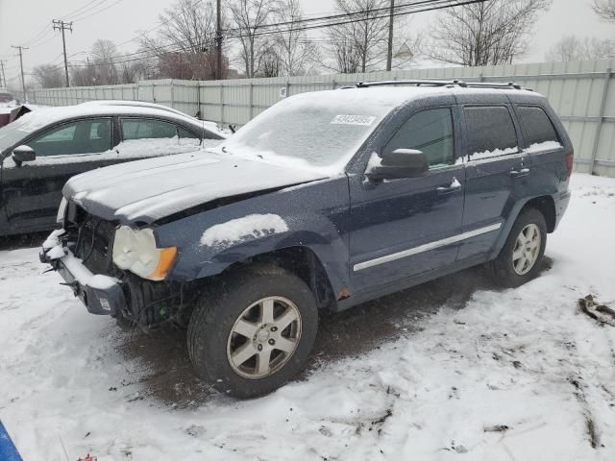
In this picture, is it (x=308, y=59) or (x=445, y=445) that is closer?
(x=445, y=445)

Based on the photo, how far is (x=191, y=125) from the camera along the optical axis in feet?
20.8

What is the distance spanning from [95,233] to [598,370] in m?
3.32

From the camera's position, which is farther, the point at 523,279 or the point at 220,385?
the point at 523,279

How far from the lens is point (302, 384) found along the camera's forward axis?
114 inches

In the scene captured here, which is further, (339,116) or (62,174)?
(62,174)

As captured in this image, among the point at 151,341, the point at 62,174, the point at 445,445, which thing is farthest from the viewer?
the point at 62,174

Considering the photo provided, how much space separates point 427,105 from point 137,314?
2.40 m

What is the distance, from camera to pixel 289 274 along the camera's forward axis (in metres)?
2.78

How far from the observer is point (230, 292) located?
8.36 ft

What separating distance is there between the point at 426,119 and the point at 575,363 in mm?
1944

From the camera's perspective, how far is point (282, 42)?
42750 millimetres

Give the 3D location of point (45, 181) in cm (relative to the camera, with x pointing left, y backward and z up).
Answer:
(289, -526, 55)

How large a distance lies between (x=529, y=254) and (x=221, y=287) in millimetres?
3243

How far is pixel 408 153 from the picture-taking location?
292 cm

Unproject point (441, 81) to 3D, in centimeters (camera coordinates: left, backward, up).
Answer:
(-111, -395, 124)

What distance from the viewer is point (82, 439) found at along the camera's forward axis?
2.39 metres

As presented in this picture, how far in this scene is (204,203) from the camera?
251 centimetres

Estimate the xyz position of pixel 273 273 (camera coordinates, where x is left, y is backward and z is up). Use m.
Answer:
(0.19, -2.69, -0.24)

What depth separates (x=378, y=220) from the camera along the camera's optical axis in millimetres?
3109

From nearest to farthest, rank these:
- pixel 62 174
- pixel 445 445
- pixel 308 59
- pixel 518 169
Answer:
pixel 445 445, pixel 518 169, pixel 62 174, pixel 308 59

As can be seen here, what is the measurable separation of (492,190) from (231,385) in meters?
2.56

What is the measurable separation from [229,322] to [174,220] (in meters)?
0.62
